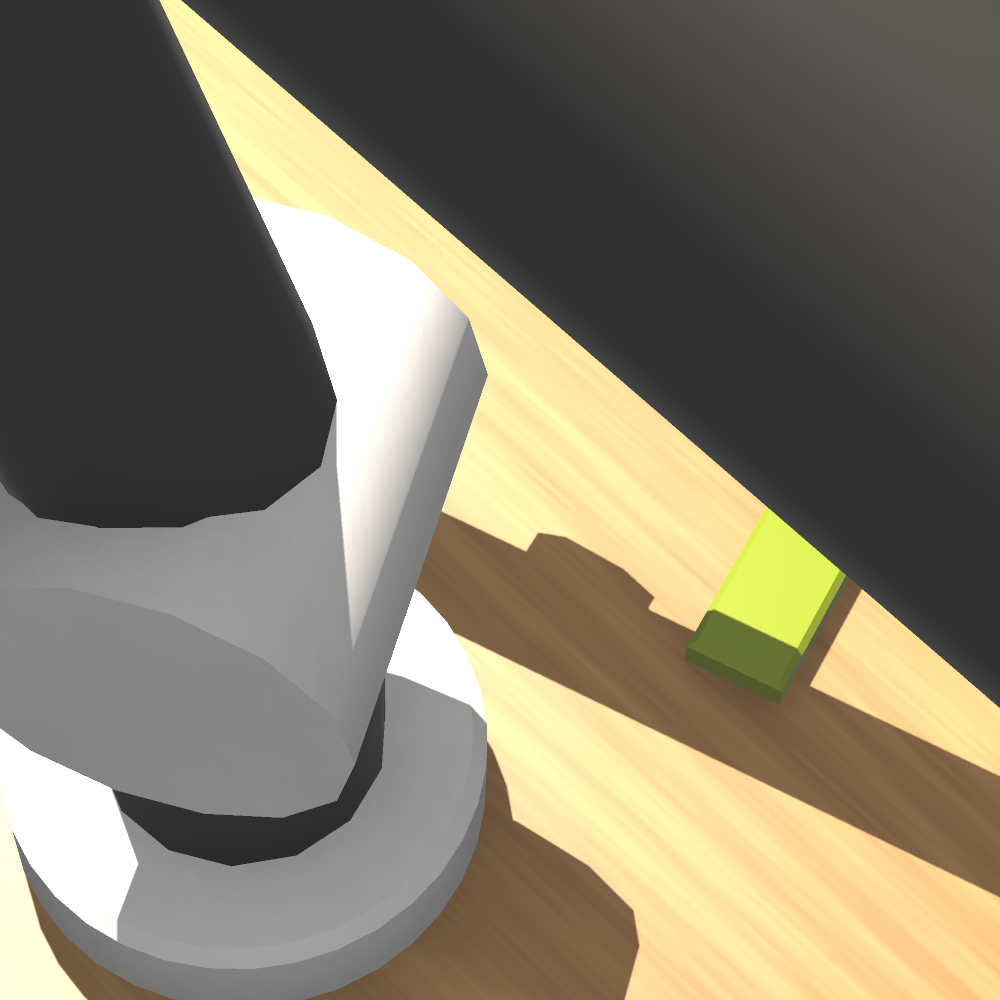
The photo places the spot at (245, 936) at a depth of 29.5 in.
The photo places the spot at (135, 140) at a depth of 21.5 in.
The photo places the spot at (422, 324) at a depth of 26.3 in.
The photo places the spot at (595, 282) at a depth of 13.1 in.
